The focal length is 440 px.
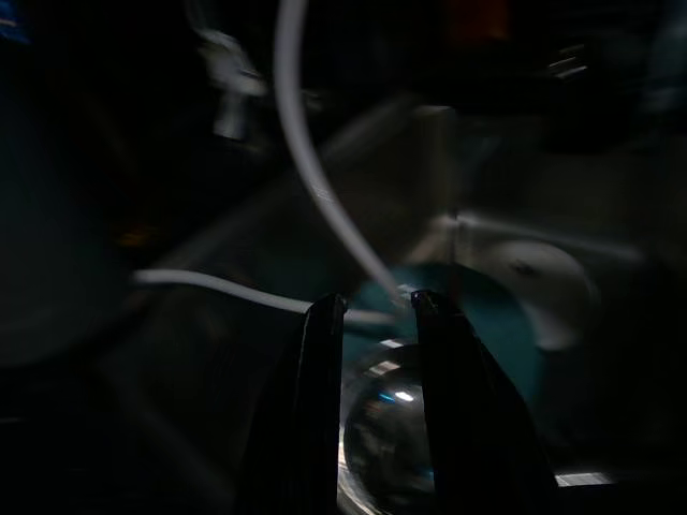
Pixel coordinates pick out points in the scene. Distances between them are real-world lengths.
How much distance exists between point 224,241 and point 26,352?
181mm

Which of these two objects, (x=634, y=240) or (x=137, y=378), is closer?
(x=137, y=378)

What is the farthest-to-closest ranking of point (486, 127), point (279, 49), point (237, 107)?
point (486, 127) > point (237, 107) > point (279, 49)

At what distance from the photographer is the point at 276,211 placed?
438 mm

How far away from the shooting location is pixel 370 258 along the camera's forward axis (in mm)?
302

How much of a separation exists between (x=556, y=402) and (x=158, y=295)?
1.197ft

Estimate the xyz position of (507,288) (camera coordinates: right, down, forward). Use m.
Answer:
(0.185, 0.039, 0.498)

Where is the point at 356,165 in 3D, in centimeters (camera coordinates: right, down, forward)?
(1.3, -10.2, 50.4)

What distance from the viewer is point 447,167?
0.555m

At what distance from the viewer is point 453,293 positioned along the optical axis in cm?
51.0

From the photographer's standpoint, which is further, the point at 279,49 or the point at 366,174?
the point at 366,174

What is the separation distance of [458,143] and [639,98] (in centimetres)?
19.5

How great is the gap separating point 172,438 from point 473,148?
1.502 ft

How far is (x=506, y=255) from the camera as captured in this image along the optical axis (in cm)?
53.8

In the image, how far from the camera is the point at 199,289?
382 mm

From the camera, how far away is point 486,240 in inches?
22.20

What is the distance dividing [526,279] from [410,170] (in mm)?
189

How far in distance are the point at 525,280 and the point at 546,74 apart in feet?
0.800

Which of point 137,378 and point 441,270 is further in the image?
point 441,270

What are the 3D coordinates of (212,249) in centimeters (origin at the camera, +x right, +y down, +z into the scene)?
(-12.3, -0.4, 40.3)

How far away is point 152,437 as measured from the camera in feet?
0.899

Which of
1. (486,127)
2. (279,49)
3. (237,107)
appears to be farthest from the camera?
(486,127)

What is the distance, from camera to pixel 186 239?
38.7 centimetres
